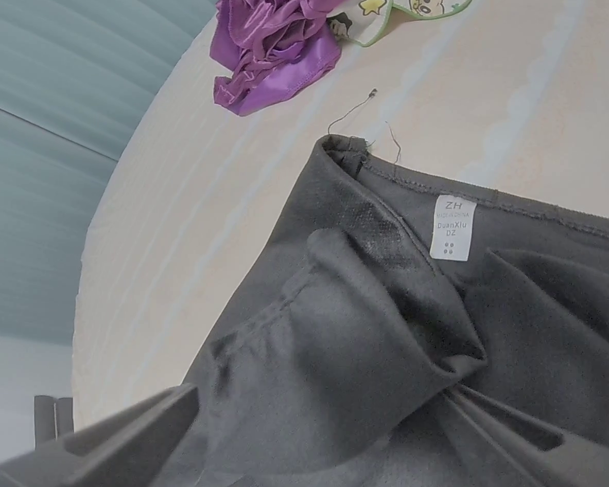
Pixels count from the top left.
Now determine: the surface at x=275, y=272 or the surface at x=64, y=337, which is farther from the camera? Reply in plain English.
Of the surface at x=275, y=272 and the surface at x=64, y=337, the one with the larger depth is the surface at x=64, y=337.
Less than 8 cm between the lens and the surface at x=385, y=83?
No.
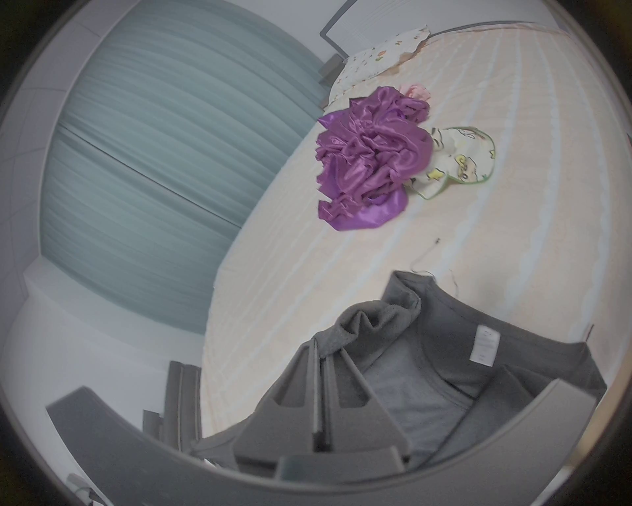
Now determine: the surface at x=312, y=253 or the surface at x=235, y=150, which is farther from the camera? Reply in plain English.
Of the surface at x=312, y=253 and the surface at x=235, y=150, the one with the larger depth is the surface at x=235, y=150.
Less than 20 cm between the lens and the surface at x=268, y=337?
No.
